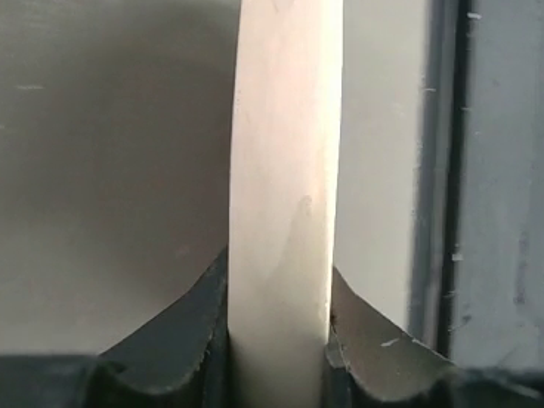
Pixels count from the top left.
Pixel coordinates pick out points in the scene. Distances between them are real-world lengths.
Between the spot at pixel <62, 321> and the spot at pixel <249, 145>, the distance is 0.172 meters.
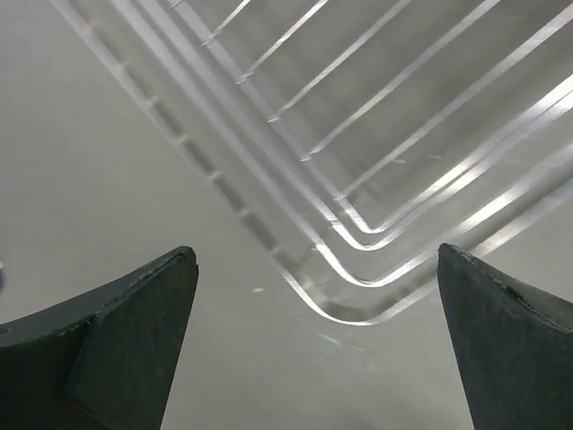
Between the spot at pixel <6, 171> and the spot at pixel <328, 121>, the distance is 0.251 meters.
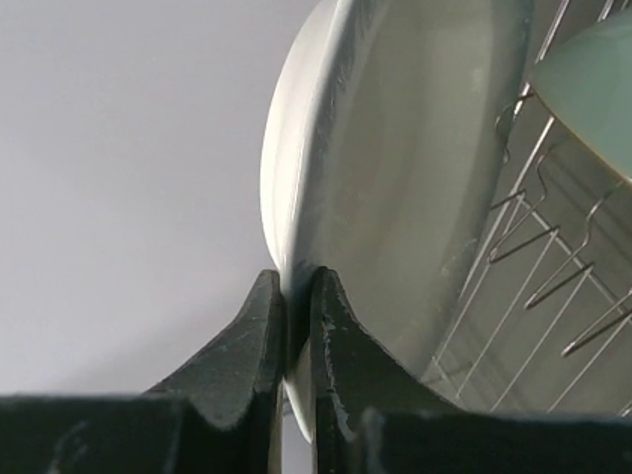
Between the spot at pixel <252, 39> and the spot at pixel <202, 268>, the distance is 0.286 meters.
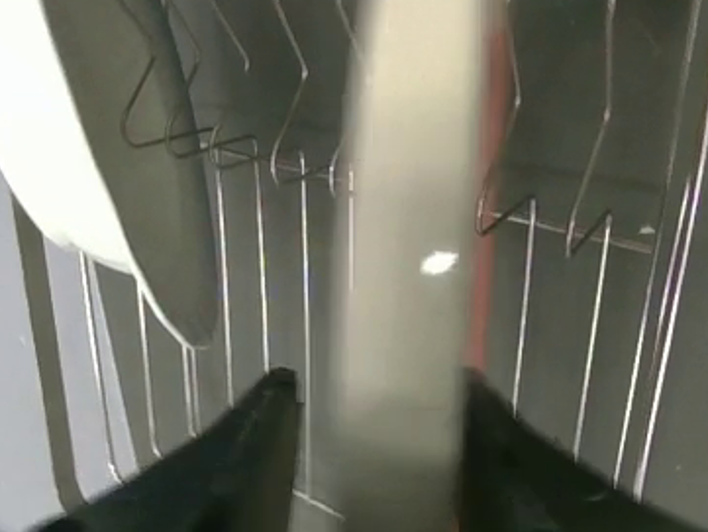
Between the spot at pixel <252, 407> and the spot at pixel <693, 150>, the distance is 0.219 meters.
